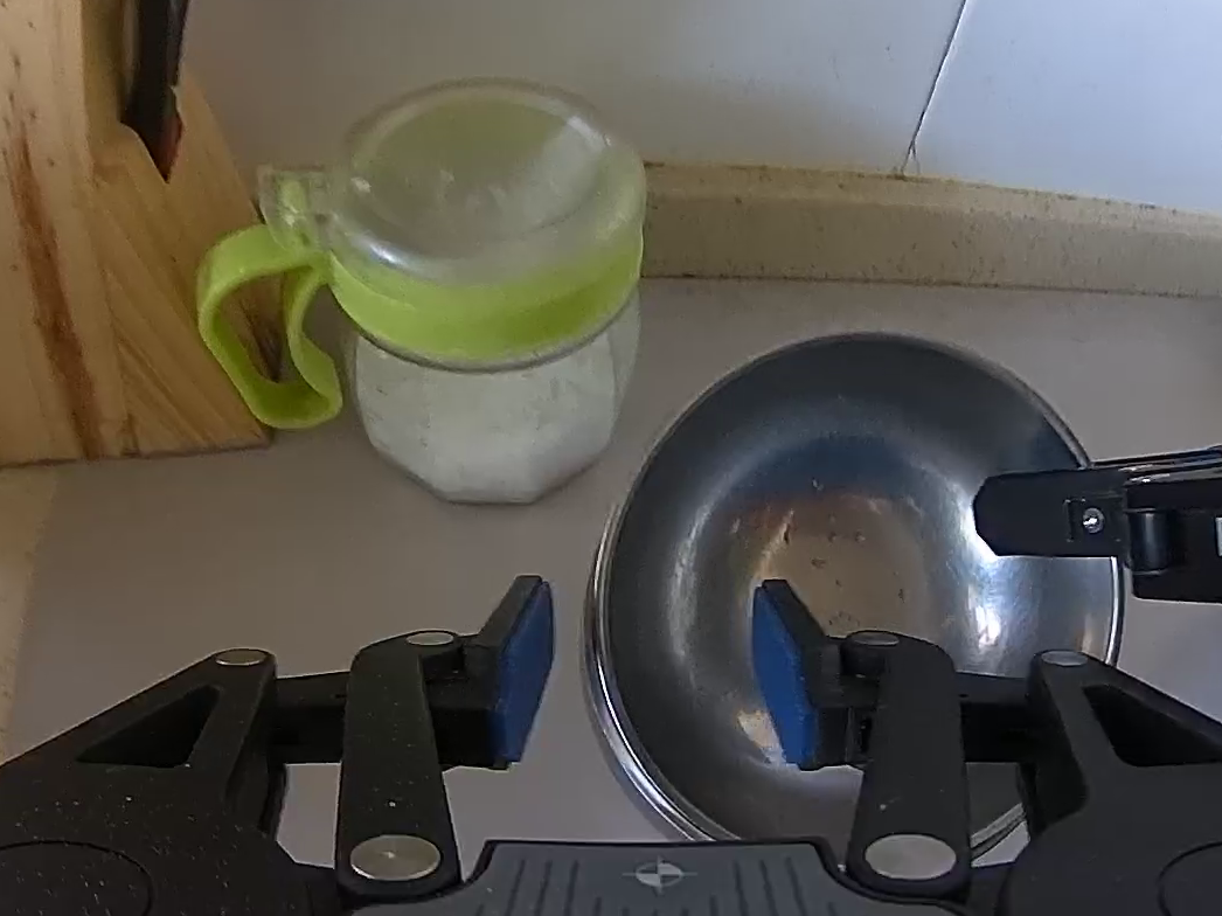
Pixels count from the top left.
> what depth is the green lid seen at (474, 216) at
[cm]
18.9 cm
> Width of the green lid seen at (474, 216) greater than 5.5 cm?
yes
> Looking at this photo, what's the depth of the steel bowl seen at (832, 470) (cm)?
16.2 cm
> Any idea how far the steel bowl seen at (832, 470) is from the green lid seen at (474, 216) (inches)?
3.8 in
